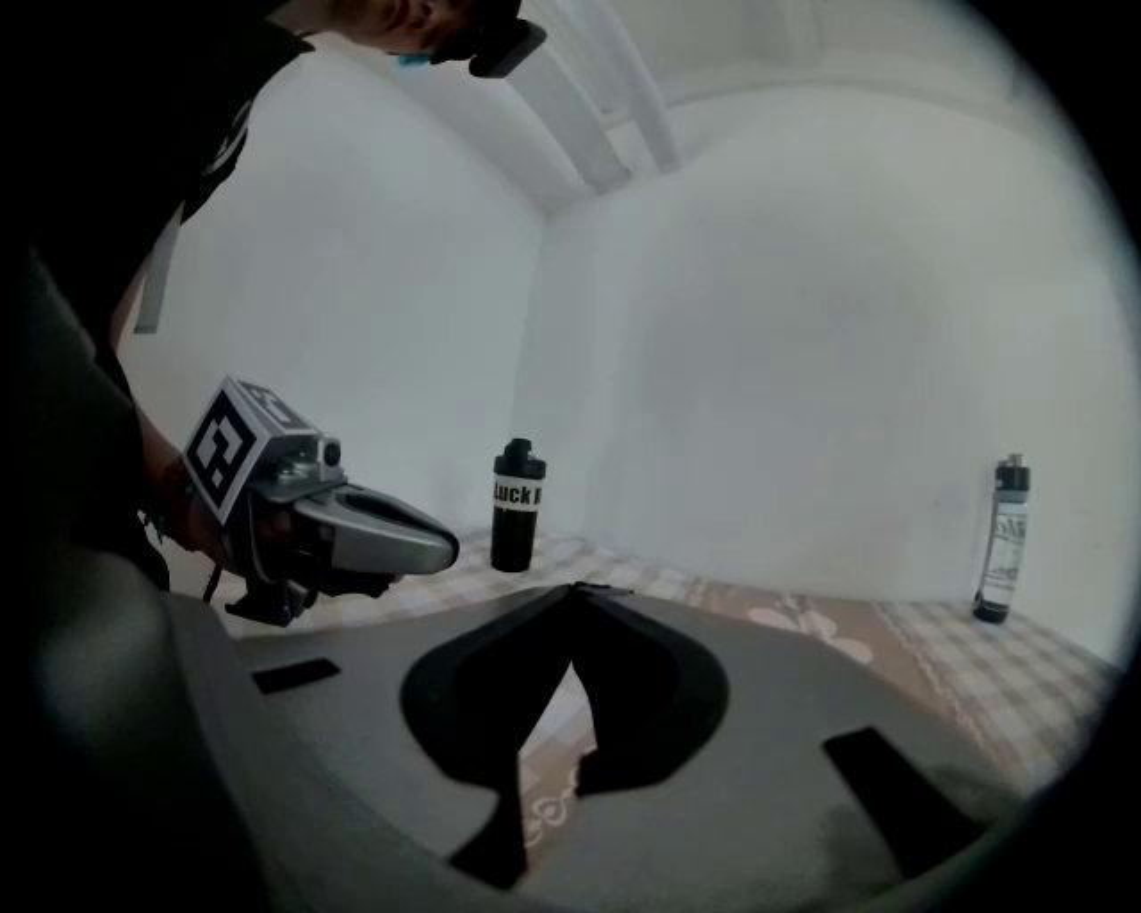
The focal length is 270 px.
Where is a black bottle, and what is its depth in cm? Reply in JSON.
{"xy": [519, 509], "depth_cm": 41.1}
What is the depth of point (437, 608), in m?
0.273
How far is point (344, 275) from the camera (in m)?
0.397
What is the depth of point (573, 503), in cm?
63.8
